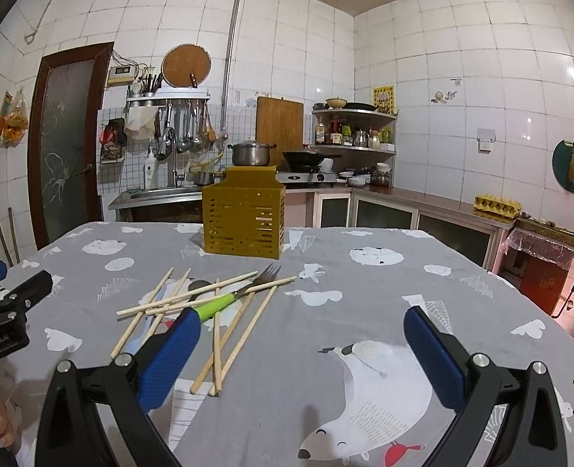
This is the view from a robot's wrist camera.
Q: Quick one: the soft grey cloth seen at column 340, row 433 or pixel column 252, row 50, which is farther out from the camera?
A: pixel column 252, row 50
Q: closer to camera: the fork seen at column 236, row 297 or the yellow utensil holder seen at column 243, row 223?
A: the fork
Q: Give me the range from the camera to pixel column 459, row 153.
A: 142.1 cm
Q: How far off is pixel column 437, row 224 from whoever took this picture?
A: 118.4 cm
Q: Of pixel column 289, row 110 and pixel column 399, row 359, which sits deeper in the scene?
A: pixel column 289, row 110
